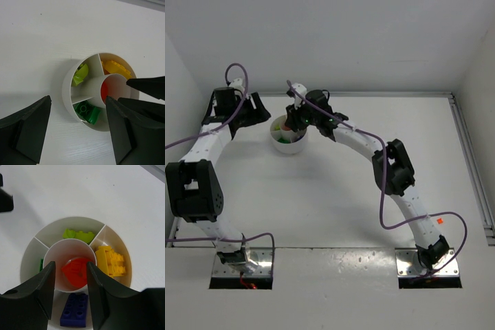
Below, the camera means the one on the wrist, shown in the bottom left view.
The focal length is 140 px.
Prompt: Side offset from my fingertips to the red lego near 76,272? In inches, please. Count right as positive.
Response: 0.3

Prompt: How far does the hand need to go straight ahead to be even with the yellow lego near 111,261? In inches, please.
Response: 0.4

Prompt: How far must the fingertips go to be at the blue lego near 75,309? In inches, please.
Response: 2.9

